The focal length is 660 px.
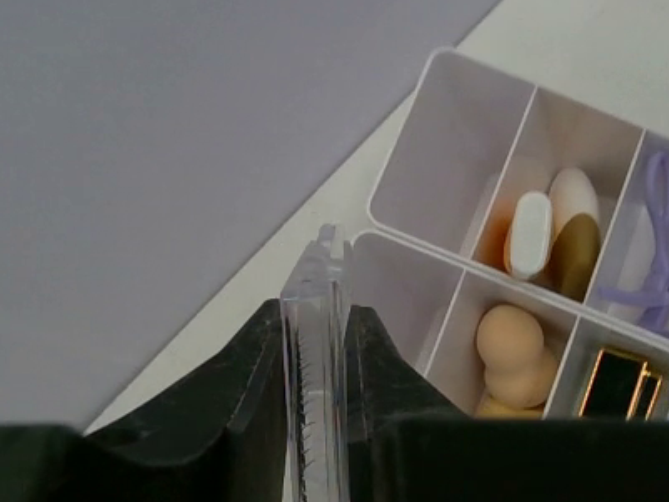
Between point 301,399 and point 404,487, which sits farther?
point 301,399

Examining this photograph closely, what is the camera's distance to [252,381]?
0.320ft

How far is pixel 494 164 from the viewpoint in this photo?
407mm

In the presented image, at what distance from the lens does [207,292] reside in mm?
484

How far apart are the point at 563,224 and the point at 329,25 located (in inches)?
7.02

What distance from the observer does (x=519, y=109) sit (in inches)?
13.21

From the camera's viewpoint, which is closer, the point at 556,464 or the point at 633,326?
the point at 556,464

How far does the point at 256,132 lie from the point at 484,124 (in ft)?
0.46

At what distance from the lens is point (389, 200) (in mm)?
313

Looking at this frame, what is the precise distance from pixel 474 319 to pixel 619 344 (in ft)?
0.23

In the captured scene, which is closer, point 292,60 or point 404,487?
point 404,487

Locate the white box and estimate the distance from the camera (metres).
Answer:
[451,147], 0.353 metres

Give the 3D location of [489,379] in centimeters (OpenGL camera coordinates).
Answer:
(8.0, -6.6, -33.7)

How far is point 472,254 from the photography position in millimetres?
298

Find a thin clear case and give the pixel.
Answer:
(319, 284)

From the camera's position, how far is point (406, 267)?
32.0cm

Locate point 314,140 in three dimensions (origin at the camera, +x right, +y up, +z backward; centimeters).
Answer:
(-1.3, 7.5, -44.6)

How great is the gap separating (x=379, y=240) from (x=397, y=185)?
3.2cm

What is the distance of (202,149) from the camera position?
38.8cm
